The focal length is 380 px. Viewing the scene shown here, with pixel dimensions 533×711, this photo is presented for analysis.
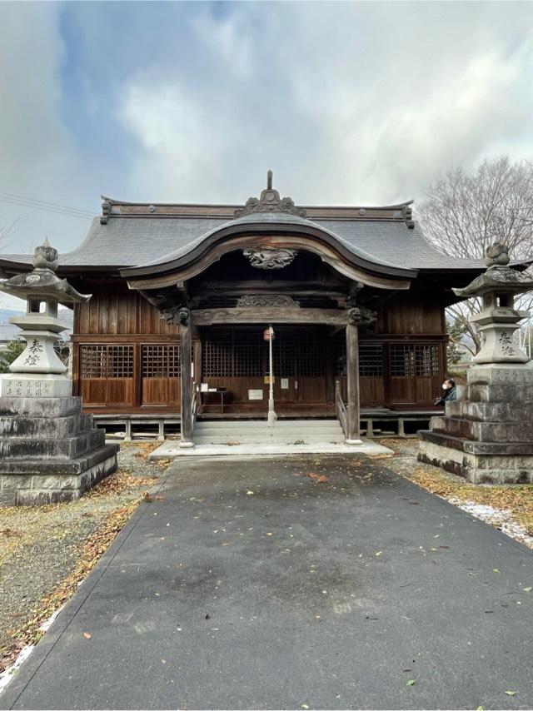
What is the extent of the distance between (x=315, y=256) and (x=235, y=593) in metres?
7.08

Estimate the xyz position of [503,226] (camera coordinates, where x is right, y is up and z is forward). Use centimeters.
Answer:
(1072, 582, 1736)

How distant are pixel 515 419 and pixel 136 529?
5.44 m

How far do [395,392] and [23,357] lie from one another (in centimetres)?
916

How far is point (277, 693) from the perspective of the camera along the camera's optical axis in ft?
5.81

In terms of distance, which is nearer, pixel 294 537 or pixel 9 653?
pixel 9 653

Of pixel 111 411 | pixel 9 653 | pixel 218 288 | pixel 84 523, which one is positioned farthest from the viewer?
pixel 111 411

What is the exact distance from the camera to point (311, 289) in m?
8.74

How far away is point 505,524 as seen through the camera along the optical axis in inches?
158

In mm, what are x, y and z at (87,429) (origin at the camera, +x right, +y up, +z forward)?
(-2764, -1135, 5906)

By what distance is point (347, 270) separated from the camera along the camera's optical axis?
312 inches

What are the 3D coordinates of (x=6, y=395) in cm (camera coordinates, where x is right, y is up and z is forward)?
(-364, -56, 536)

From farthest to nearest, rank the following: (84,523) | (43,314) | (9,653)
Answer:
(43,314), (84,523), (9,653)

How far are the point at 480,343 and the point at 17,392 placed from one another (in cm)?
1994

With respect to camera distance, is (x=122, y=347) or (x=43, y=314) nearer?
(x=43, y=314)

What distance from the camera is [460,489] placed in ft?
17.6

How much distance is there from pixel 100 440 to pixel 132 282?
10.6ft

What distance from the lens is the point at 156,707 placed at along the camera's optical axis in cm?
171

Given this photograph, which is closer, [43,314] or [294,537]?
[294,537]

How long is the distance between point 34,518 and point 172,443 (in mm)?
4947

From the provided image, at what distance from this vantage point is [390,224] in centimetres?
1467

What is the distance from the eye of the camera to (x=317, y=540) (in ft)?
11.6

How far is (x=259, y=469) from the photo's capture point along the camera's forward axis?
6.62 metres
